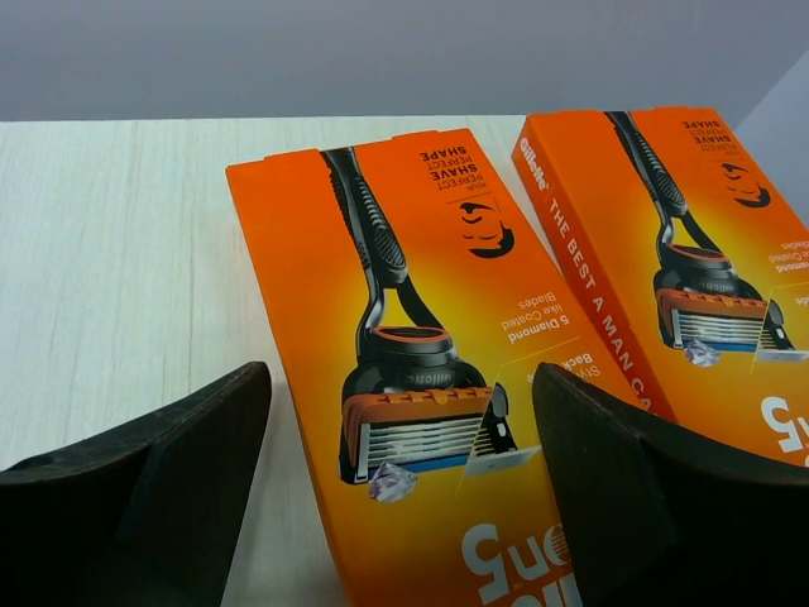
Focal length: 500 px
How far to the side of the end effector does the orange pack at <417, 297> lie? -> Right: 8 mm
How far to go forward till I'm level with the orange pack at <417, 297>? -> 19 mm
